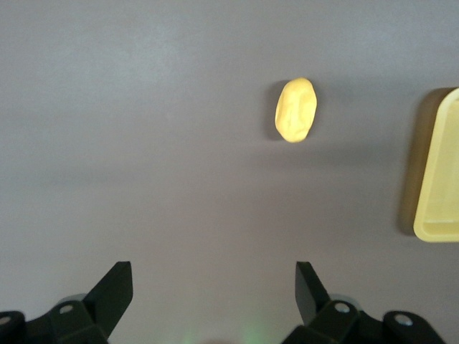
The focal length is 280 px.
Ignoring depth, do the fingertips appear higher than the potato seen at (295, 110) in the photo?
No

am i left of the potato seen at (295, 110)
Yes

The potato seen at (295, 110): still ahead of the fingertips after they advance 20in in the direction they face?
No

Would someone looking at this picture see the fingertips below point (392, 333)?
No

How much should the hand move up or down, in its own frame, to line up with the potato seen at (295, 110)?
Up 5.1in

